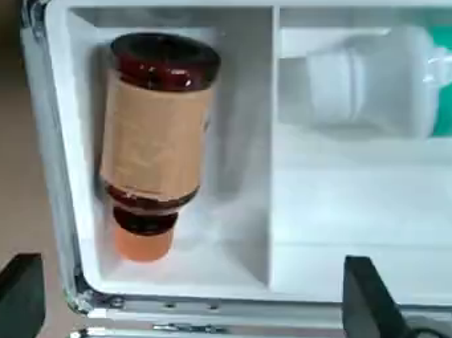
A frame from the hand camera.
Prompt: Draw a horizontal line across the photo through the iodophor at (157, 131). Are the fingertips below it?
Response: Yes.

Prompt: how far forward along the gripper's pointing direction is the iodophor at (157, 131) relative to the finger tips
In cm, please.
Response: 4.6 centimetres.

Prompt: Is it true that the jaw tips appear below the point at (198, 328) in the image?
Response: No.

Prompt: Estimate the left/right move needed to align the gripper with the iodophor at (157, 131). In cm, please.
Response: Left by 1.8 centimetres.

